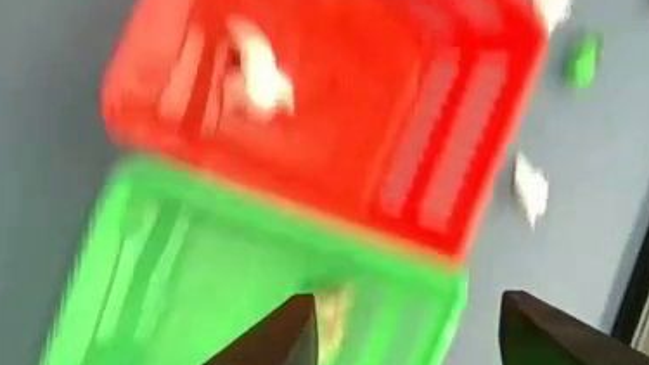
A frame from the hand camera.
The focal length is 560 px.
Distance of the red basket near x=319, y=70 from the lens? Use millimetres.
Its depth is about 244 mm.
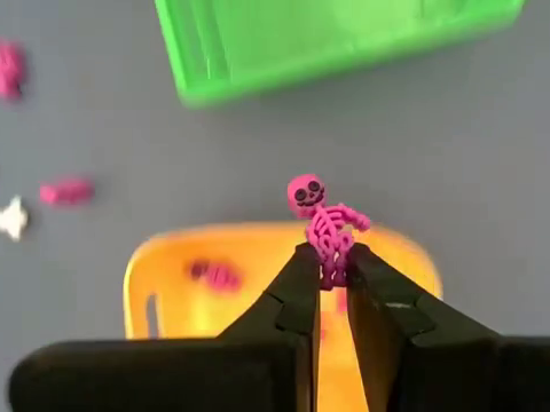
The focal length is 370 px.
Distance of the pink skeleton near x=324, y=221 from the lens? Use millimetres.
Its depth is about 108 mm.
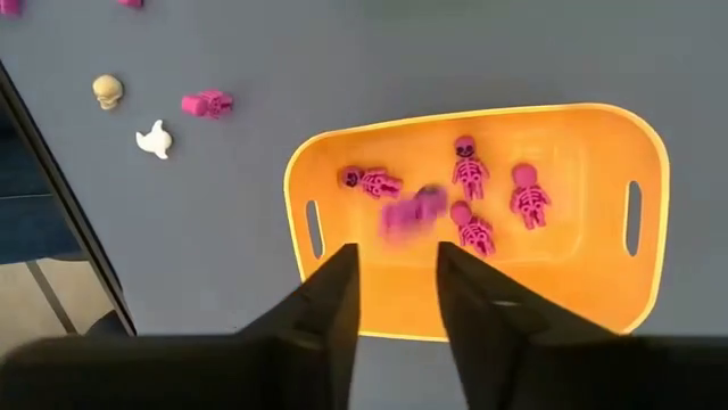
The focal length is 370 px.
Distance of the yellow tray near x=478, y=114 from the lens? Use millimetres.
Its depth is about 161 mm.
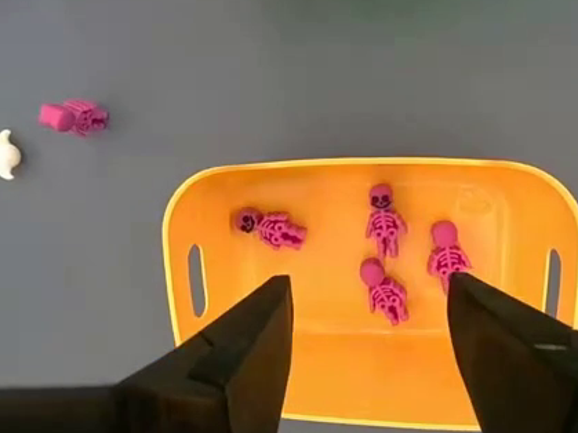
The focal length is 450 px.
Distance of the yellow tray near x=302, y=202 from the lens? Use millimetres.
Its depth is about 219 mm.
